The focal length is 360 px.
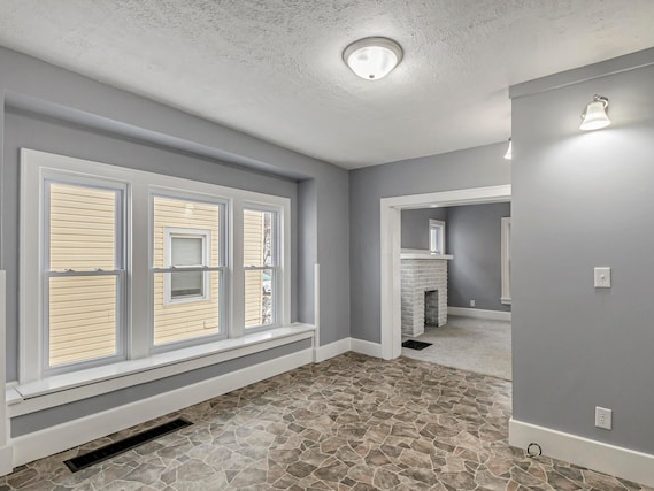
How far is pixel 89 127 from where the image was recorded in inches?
109

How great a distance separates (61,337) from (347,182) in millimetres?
3567

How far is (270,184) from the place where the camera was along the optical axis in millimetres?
4340

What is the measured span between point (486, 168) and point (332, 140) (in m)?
1.66

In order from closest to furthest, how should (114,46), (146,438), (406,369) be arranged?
(114,46)
(146,438)
(406,369)

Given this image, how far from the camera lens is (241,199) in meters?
3.97

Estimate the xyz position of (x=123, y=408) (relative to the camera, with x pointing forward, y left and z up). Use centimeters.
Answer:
(277, 155, -125)

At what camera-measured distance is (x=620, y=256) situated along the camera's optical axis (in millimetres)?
2151

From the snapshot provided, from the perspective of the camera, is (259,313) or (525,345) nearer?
(525,345)

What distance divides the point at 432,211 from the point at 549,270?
5.40 m

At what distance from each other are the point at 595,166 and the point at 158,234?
3510 millimetres

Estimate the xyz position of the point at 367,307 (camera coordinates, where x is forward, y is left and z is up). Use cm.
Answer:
(481, -55, -84)

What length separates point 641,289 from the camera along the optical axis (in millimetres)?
2078

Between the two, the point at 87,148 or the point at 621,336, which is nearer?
the point at 621,336

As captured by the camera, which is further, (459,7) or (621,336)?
(621,336)

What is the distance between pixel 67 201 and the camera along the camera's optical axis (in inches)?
110

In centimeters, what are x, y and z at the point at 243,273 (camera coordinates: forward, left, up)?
(401, 93, -31)

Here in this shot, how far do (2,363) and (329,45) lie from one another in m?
2.68

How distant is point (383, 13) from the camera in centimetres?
177

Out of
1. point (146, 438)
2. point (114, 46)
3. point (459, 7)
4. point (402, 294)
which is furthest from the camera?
point (402, 294)

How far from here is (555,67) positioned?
7.40 feet

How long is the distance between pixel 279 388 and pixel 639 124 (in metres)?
3.55

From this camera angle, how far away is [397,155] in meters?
4.26
